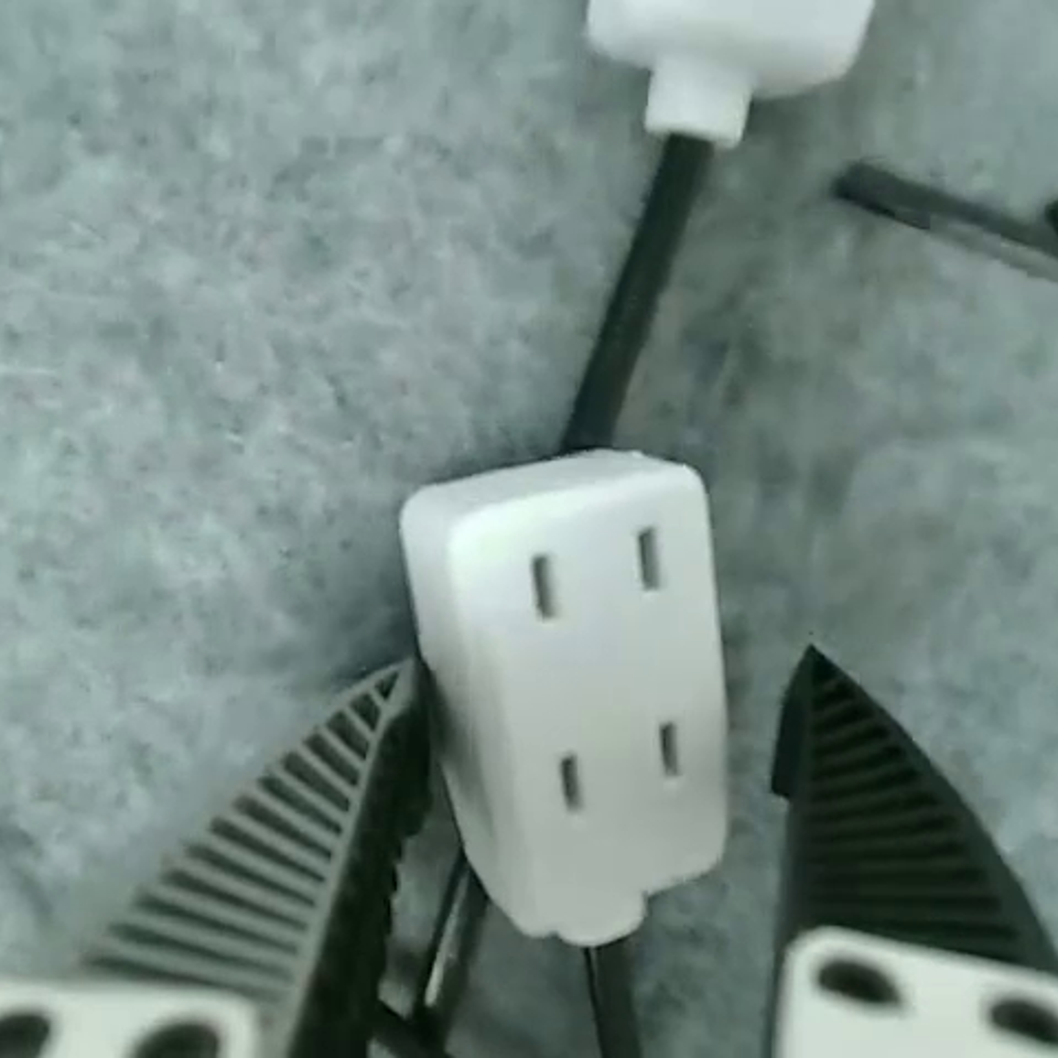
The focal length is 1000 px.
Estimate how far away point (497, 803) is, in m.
0.123
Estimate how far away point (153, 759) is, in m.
0.143
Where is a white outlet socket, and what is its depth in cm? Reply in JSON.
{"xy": [576, 686], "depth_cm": 12.0}
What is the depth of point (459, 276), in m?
0.135
